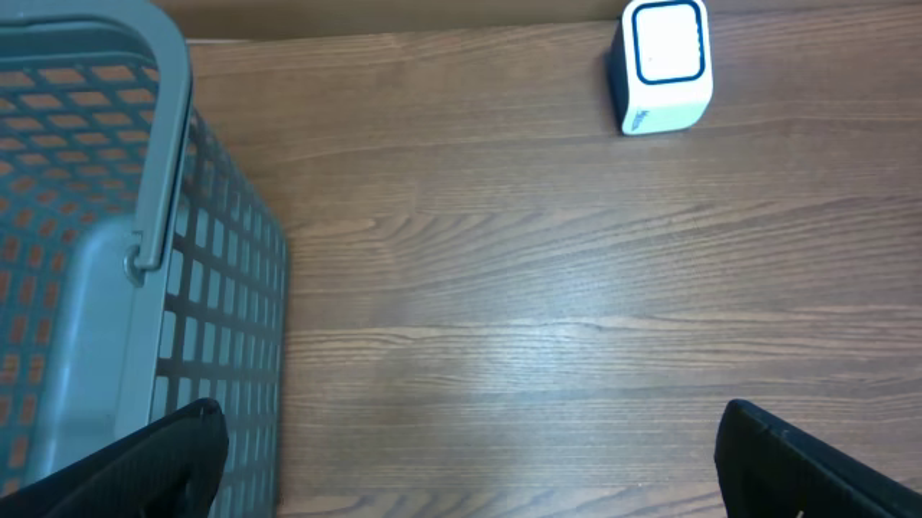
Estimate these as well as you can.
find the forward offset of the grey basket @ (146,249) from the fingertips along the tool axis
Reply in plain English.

Around 13.6 cm forward.

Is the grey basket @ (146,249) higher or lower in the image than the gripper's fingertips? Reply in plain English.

The grey basket @ (146,249) is higher in the image.

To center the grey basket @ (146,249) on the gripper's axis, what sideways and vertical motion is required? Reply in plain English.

It's 15.5 cm to the left and 2.3 cm down.

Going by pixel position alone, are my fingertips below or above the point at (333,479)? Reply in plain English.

The fingertips appear above the point at (333,479) in the photo.

